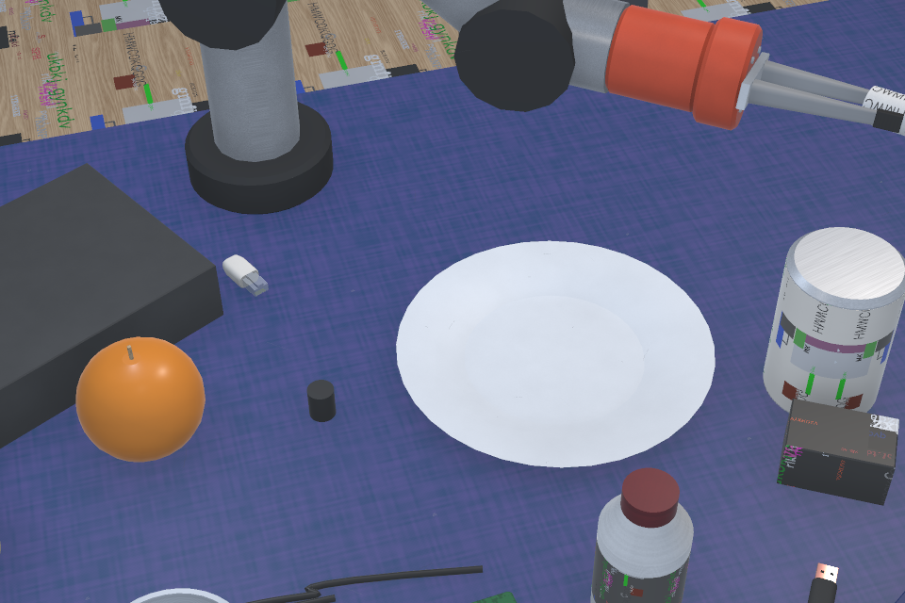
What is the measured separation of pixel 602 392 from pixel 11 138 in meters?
2.021

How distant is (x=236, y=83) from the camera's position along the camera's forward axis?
1023mm

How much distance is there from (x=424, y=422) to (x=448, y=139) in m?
0.302

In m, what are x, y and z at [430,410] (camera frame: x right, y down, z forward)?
(-0.014, 0.069, 0.915)

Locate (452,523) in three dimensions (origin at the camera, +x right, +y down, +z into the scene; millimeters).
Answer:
(0, 134, 868)

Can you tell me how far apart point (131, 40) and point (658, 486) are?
7.876 ft

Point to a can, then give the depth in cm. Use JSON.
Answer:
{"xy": [834, 319], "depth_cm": 85.7}

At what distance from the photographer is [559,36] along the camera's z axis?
98.1 centimetres

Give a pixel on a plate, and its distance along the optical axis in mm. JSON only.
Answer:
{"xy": [555, 353], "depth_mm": 966}

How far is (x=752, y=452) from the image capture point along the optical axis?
90.7 cm

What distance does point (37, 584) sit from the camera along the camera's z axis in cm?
83.8

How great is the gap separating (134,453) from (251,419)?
0.286ft

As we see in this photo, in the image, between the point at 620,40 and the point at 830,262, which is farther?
the point at 620,40

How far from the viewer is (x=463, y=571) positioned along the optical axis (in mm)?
838

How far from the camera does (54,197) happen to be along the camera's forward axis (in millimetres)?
1022

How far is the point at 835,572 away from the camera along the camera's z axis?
831mm

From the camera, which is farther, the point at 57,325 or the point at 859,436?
the point at 57,325

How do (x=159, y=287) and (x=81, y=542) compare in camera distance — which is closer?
(x=81, y=542)

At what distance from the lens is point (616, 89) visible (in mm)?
1009
